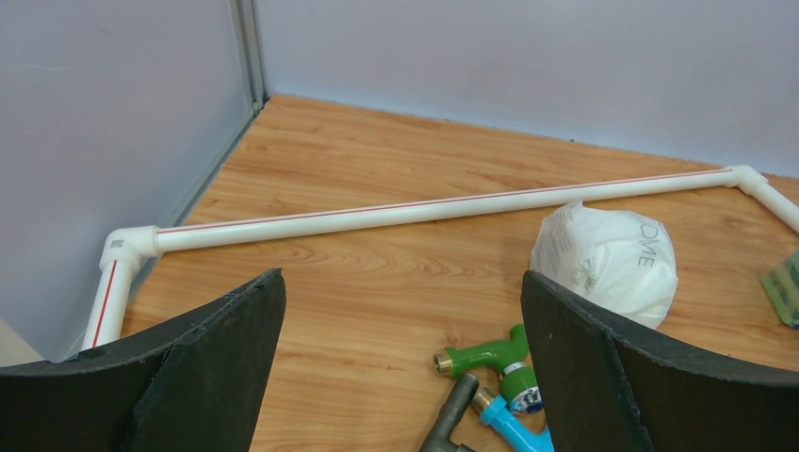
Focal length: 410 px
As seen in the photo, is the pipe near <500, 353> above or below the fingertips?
Below
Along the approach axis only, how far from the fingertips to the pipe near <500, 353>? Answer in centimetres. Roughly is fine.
7 centimetres
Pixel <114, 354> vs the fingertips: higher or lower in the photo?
Lower
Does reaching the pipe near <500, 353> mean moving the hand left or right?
Right
